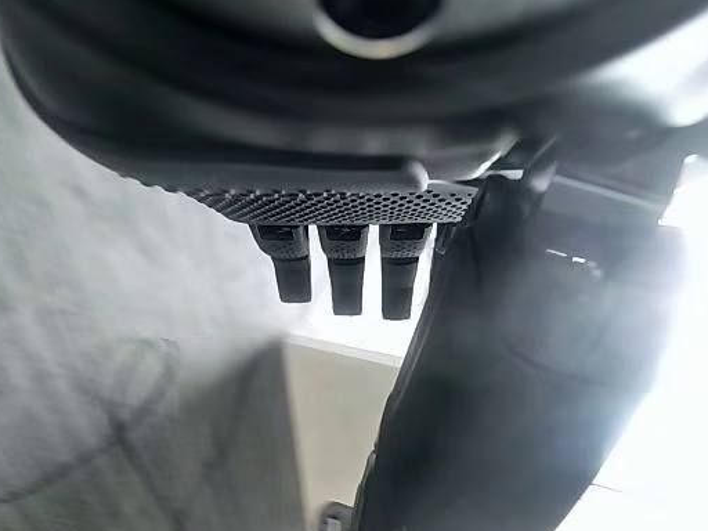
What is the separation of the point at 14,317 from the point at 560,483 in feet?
2.60

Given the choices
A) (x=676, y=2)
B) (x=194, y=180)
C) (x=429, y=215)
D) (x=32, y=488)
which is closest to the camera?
(x=676, y=2)

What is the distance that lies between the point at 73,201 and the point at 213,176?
0.77 m

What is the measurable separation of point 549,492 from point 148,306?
2.959 feet

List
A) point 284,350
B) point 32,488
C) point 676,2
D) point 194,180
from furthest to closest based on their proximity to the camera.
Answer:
1. point 284,350
2. point 32,488
3. point 194,180
4. point 676,2

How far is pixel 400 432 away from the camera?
0.07 metres

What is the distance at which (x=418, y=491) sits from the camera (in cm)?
6.8

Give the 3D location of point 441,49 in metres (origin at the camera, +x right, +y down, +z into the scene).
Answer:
(0.011, -0.026, 0.051)

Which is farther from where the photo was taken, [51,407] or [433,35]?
[51,407]

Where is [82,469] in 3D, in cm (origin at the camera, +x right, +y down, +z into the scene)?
(-48.9, 36.9, 75.8)

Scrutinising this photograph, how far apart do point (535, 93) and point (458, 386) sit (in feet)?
0.14

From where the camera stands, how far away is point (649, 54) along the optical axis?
4.9 cm

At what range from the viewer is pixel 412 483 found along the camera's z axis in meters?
0.07

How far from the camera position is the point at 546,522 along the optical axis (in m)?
0.07

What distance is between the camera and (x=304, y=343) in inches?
46.04

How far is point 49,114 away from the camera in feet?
0.21

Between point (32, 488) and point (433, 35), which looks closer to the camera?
point (433, 35)

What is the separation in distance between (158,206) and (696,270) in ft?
2.97

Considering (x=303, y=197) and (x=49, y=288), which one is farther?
(x=49, y=288)

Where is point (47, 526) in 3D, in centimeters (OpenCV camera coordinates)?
(-52.3, 44.6, 70.9)

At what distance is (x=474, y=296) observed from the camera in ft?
0.20

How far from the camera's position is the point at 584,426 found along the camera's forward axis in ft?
0.20

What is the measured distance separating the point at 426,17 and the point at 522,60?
0.51 inches
